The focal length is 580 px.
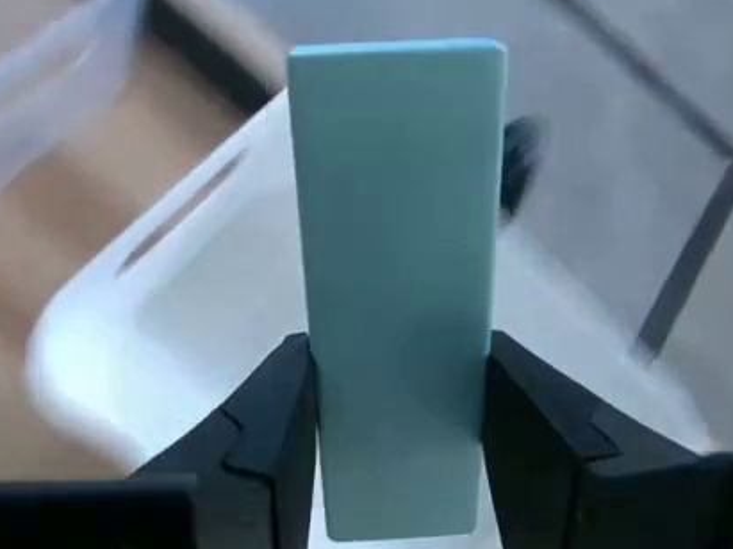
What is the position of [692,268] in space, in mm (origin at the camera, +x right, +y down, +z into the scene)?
(780, -16, 1423)

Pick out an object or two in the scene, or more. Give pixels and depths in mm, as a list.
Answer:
- upright teal block [398, 259]: 85 mm

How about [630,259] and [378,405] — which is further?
[630,259]

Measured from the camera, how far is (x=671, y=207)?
57.11 inches

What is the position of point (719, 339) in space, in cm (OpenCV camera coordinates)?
(82.3, 15.2, 139.3)

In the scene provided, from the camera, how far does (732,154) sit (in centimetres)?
156.5

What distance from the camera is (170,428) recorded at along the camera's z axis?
0.238m

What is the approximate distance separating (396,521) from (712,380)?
4.842ft

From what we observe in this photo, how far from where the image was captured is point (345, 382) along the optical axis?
94mm

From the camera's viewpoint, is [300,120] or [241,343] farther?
[241,343]

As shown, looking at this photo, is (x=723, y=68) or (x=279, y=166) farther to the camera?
(x=723, y=68)

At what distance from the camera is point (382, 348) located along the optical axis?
0.299 ft

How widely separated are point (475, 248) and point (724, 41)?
1.996 metres

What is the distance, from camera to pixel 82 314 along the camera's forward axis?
168mm

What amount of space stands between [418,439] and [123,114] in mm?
227

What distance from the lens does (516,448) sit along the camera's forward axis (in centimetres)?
7.7

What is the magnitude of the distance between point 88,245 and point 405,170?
0.206m

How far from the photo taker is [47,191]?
0.795 ft
